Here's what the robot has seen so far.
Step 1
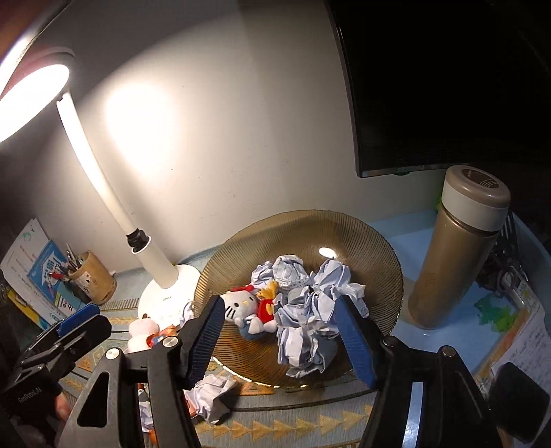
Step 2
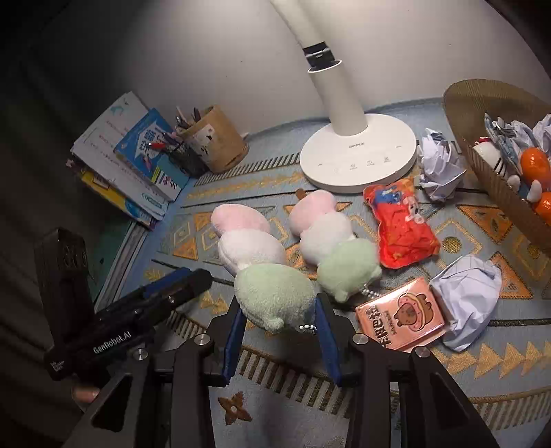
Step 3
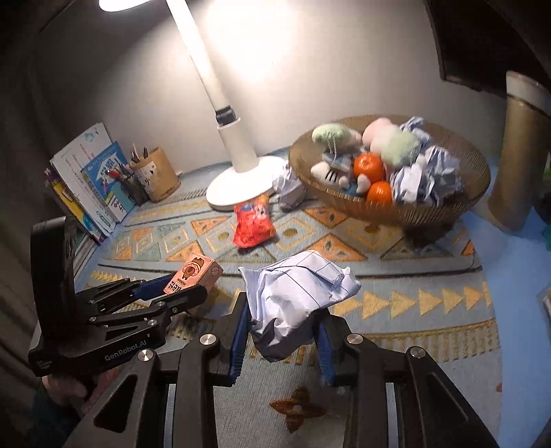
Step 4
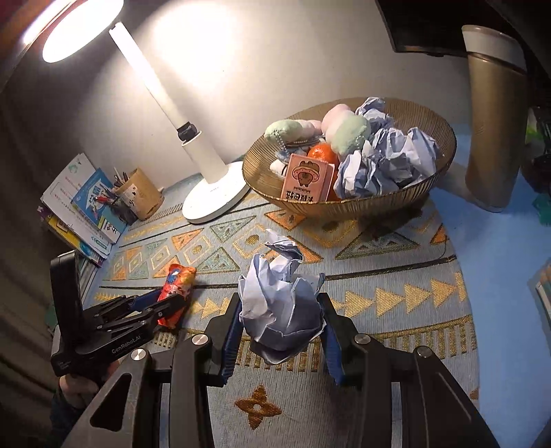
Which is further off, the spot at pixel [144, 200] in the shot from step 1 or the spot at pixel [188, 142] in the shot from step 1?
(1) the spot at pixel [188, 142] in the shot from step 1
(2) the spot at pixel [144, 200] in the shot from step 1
2
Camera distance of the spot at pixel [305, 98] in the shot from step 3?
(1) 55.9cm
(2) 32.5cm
2
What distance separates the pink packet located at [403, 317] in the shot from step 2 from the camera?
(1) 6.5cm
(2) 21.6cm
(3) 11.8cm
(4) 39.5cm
3
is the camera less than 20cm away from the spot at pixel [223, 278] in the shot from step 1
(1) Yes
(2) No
2
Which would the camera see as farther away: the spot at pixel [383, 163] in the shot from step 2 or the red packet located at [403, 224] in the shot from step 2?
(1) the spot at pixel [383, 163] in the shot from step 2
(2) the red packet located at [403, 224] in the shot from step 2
1
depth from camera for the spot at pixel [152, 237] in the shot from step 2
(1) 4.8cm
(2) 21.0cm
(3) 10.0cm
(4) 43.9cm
4
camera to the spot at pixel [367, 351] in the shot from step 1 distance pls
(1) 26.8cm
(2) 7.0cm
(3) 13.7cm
2
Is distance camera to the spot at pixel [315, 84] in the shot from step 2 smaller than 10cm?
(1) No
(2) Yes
1
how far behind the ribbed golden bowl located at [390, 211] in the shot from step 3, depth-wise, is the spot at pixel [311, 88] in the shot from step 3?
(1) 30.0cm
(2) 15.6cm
2
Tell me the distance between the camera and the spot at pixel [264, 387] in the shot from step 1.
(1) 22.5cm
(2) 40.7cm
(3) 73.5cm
1
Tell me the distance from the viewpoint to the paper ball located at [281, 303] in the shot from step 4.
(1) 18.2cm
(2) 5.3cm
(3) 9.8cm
3
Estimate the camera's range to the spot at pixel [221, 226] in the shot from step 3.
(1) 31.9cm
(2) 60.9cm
1
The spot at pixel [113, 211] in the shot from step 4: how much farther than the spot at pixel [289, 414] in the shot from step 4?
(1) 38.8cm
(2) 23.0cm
1
